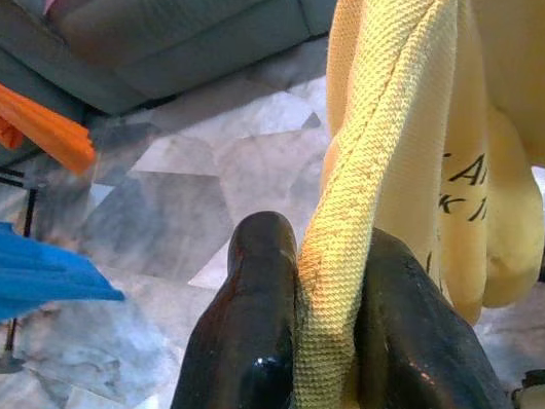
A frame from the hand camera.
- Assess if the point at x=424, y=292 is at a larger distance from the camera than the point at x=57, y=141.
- no
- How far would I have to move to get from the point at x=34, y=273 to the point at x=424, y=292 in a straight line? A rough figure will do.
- 89 cm
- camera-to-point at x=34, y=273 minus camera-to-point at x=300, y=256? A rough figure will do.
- 73 cm
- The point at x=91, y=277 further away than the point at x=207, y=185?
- no
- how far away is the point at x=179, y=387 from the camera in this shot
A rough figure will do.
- 6 cm
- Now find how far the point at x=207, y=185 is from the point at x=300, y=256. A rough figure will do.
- 106 cm
